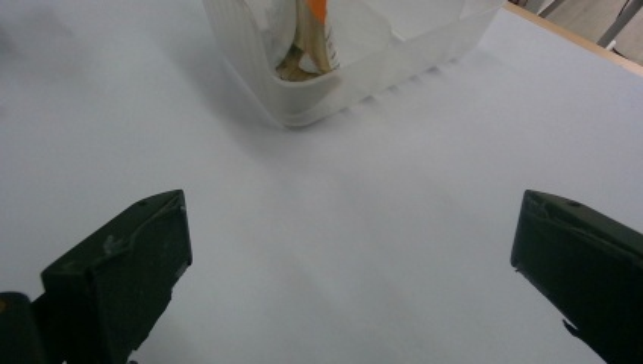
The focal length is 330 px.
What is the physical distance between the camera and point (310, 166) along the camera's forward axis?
0.23m

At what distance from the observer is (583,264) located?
6.8 centimetres

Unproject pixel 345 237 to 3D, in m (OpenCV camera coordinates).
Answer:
(0.015, 0.034, 0.201)

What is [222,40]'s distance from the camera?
25.1 centimetres

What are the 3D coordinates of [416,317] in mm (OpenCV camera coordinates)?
(51, 73, 177)

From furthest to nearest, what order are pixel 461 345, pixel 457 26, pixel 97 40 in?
pixel 97 40
pixel 457 26
pixel 461 345

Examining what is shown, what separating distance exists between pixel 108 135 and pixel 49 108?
0.06 meters

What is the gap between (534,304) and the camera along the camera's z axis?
0.602ft

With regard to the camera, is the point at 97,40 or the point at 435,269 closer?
the point at 435,269

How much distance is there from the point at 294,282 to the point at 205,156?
0.11m

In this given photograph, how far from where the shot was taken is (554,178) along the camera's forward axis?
23.3 cm

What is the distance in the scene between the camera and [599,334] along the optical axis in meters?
0.07

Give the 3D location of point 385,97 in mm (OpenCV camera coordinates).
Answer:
(53, -68, 269)

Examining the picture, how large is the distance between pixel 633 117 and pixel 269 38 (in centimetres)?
31.6

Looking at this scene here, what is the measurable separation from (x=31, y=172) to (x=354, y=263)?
0.22 metres

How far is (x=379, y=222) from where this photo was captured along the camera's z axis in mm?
208

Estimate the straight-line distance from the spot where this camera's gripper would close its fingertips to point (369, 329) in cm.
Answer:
9.5

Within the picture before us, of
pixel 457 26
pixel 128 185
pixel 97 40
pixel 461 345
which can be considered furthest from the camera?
pixel 97 40

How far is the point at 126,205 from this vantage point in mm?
206

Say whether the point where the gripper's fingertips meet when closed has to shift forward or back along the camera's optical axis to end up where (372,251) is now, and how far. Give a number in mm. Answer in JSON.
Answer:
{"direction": "forward", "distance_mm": 84}

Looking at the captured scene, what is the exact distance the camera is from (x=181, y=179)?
0.713ft

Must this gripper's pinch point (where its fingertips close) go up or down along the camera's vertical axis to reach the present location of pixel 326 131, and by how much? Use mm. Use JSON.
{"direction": "up", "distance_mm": 44}

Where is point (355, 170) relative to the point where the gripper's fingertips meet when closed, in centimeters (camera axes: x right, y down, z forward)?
(1.5, -1.4, 11.6)

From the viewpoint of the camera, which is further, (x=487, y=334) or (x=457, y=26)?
(x=457, y=26)

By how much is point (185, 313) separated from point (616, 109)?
0.36m

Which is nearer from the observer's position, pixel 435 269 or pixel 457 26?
pixel 435 269

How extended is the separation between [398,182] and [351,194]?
0.03m
